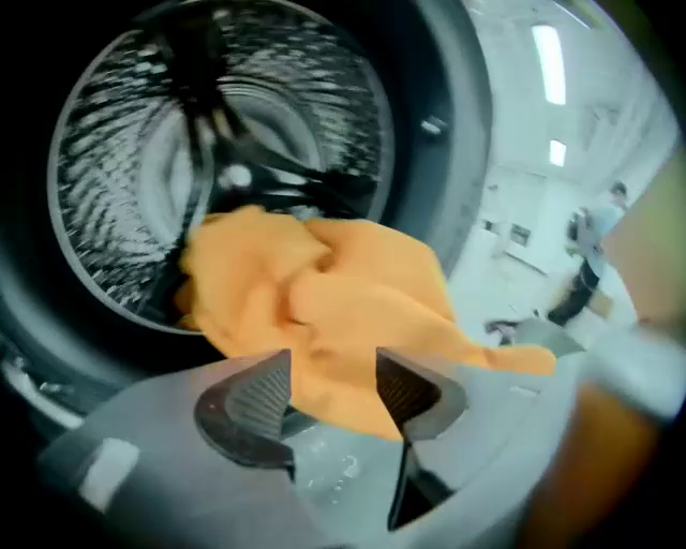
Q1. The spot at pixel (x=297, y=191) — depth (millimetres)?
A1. ~467 mm

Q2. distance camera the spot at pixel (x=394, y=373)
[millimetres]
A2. ~96 mm

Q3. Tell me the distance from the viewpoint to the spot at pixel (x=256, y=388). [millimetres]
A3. ~75 mm

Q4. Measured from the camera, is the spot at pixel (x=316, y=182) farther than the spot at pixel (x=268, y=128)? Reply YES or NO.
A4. YES

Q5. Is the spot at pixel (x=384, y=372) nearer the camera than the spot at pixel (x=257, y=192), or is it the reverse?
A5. The spot at pixel (x=384, y=372)

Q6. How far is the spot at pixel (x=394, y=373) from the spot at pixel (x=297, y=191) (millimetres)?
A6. ~520 mm

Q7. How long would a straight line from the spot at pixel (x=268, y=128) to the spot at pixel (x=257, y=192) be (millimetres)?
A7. ~183 mm

